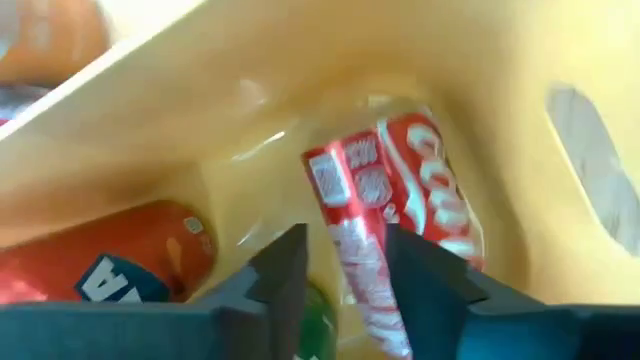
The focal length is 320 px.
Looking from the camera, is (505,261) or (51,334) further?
(505,261)

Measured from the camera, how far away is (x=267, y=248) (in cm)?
8.4

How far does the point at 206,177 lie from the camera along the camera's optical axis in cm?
20.2

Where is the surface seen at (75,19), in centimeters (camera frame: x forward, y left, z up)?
(18.3, 14.1, 9.3)

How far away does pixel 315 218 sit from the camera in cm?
19.8

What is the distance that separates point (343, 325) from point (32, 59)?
0.228 metres

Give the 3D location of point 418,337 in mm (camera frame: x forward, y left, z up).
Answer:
(80, -24, -38)

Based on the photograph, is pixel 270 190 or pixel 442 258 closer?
pixel 442 258

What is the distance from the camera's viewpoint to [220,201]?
0.670 ft

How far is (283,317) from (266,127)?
13.9 centimetres

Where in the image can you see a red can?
(410, 204)

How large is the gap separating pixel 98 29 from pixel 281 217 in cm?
16.1

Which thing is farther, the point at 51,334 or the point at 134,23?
the point at 134,23

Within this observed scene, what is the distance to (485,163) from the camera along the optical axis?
0.586 feet

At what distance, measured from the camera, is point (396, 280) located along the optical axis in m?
0.095

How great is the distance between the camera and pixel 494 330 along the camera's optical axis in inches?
2.01

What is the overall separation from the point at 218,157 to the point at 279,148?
3.8 cm

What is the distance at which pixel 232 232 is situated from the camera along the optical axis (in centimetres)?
20.7
